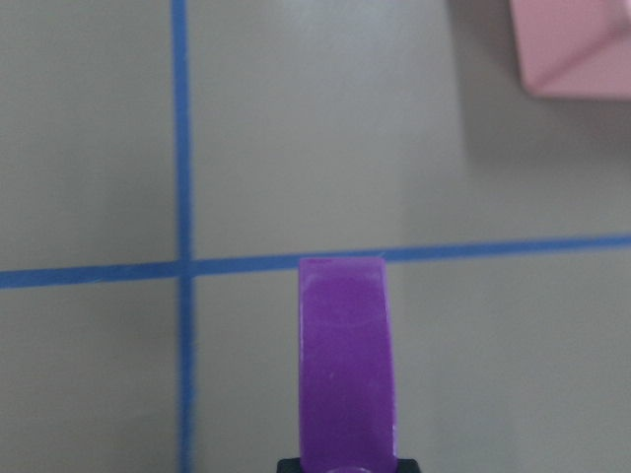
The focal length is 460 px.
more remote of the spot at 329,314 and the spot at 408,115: spot at 408,115
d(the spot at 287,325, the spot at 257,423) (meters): 0.07
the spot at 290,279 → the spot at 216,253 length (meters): 0.05
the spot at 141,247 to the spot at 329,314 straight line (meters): 0.20
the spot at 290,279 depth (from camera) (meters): 0.32
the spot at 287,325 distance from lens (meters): 0.31
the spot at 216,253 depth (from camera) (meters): 0.31
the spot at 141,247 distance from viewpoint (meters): 0.30
